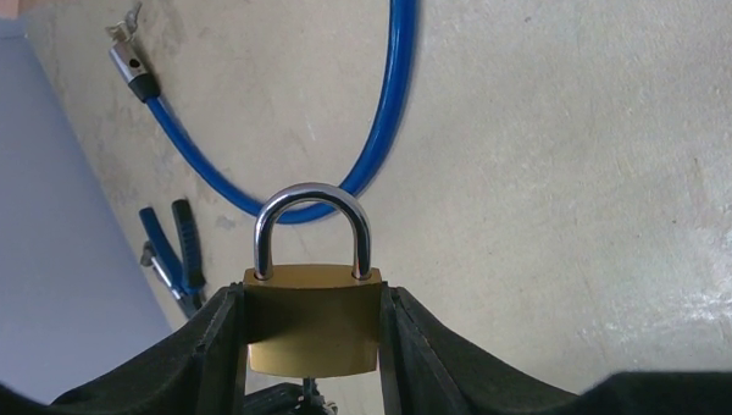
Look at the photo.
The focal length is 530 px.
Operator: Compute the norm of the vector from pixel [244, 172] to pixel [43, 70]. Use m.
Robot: Estimated: 0.534 m.
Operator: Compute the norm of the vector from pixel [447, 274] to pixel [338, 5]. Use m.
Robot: Estimated: 0.175 m.
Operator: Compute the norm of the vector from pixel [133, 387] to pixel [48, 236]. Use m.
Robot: Estimated: 0.729 m.
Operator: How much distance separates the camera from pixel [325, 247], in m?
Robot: It's 0.404 m away.
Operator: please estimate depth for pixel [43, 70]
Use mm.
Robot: Its depth is about 768 mm.
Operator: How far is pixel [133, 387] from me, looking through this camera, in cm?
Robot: Pixel [133, 387] sits about 7.9 cm away.
